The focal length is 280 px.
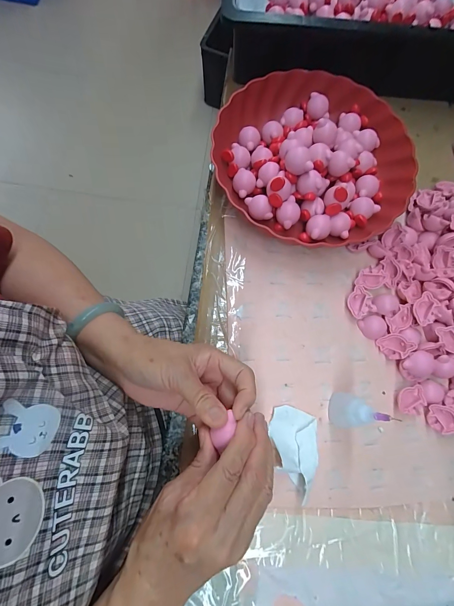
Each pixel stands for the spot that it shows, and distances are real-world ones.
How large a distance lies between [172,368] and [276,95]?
1.274 ft

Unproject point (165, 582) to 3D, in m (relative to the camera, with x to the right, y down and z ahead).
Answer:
(-0.041, 0.187, 0.190)

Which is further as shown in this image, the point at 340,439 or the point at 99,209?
the point at 99,209

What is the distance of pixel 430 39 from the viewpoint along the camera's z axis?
0.359 meters

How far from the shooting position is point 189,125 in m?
1.580

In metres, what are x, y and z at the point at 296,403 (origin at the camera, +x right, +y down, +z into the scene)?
(0.077, 0.111, 0.313)

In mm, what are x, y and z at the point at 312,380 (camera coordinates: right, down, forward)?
(97, 88, 322)

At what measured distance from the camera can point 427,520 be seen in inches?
11.50

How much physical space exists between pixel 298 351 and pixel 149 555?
0.225 meters

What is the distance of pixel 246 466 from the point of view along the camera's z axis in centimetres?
20.7

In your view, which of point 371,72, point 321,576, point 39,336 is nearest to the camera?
point 39,336

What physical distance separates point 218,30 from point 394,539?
1.514 m

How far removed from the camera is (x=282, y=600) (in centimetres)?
26.7

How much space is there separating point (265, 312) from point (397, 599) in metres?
0.304

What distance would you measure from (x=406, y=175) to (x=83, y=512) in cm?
47.4

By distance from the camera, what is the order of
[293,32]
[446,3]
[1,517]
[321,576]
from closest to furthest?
[1,517] < [321,576] < [293,32] < [446,3]

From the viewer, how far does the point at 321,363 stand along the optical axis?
12.86 inches

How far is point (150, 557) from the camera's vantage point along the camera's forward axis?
0.626 ft

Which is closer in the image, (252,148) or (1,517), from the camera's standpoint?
(1,517)

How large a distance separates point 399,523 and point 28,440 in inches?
13.77

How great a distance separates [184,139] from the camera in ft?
5.398

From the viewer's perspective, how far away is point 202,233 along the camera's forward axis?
368 millimetres
